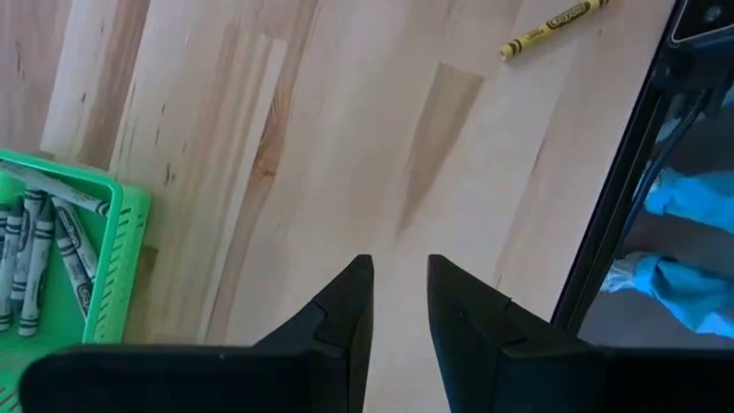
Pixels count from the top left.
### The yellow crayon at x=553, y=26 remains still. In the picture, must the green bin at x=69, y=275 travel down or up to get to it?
up

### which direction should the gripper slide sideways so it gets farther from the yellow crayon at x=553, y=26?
left

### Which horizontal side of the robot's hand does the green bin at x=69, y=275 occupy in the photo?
left

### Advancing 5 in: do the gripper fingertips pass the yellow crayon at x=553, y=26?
no

